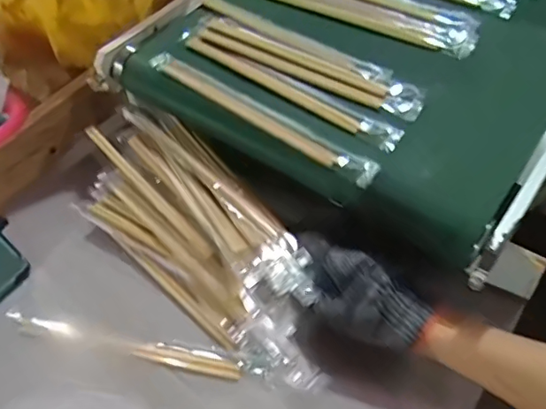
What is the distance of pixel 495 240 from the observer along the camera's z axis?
1.259 feet

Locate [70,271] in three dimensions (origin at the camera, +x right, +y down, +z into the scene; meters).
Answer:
(-0.197, 0.066, 0.519)

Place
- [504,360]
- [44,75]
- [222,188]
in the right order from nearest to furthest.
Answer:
[504,360]
[222,188]
[44,75]

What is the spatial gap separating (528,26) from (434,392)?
38.2 centimetres

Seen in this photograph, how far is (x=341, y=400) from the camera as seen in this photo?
16.67 inches

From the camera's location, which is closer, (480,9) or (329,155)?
(329,155)

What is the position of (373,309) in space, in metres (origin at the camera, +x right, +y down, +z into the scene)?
(0.080, 0.083, 0.418)

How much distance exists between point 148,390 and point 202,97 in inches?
10.53

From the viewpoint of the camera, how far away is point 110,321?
488 mm

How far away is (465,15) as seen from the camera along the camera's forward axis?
0.556m

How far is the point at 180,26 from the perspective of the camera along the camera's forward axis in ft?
1.863

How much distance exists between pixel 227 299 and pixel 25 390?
0.182 m

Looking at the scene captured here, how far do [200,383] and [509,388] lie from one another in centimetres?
24.3

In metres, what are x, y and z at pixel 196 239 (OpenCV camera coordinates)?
(-0.069, 0.032, 0.485)

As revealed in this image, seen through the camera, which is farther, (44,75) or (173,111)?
(44,75)

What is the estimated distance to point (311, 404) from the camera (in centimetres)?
42.3

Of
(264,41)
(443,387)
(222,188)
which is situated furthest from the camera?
(264,41)

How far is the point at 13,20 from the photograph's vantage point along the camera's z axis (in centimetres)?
65.2

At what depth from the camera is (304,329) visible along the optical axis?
453mm

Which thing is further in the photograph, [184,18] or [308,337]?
[184,18]

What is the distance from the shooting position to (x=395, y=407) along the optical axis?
42.7cm

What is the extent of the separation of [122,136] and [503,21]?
1.351ft

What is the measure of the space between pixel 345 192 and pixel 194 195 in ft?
0.472
